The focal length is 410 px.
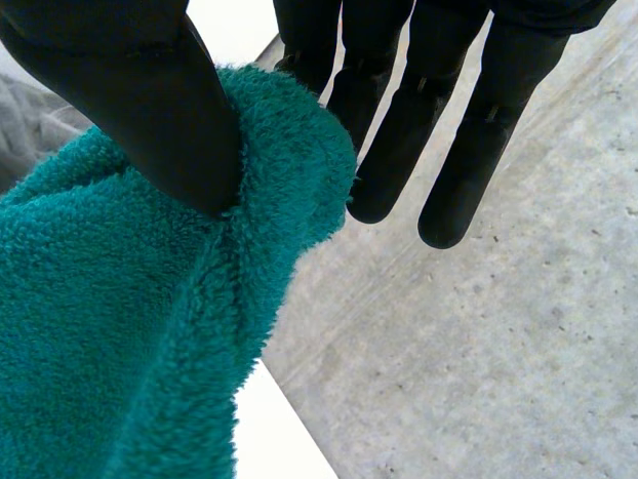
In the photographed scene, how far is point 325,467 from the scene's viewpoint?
2.032 feet

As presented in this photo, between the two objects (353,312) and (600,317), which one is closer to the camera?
(600,317)

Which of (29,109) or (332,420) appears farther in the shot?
(332,420)

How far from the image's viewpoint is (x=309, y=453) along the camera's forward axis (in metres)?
0.619

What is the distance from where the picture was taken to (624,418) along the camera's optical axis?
0.488 m

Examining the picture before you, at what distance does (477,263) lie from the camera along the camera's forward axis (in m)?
0.605

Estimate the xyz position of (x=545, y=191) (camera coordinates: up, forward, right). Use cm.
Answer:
(7.0, 58.4, 32.8)

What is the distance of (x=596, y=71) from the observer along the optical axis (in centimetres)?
58.7

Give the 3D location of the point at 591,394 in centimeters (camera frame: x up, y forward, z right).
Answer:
(-19.5, 50.7, 34.2)

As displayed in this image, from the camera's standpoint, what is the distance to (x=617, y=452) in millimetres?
484

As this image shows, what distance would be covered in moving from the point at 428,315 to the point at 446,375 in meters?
0.090

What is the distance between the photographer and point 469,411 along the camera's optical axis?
1.853 feet

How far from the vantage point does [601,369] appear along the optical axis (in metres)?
0.508

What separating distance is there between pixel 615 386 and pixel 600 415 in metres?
0.041

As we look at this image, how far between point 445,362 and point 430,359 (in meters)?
0.022

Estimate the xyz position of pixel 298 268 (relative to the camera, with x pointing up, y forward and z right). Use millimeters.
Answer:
(-53, 744, -37)

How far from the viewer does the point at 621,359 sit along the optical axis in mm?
502

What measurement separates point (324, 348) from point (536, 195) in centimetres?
40.8

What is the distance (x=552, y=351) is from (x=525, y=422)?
10.0cm

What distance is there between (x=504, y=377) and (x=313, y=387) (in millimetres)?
296
